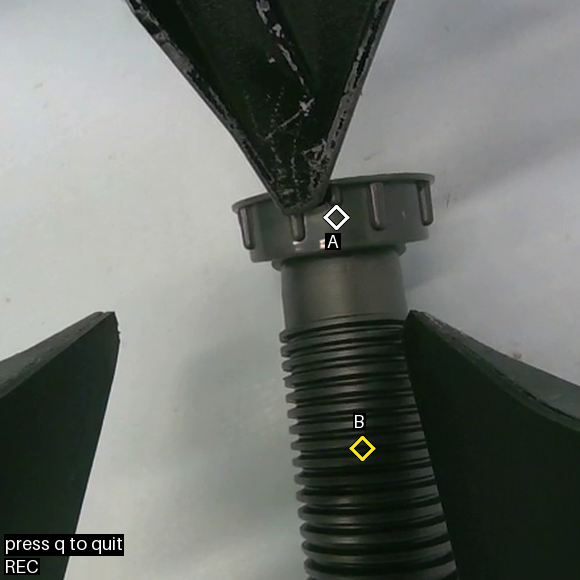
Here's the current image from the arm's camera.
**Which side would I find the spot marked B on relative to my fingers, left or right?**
right

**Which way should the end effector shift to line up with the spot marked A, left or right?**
right

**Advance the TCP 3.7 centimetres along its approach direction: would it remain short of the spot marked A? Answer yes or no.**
No.

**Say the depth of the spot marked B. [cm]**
14

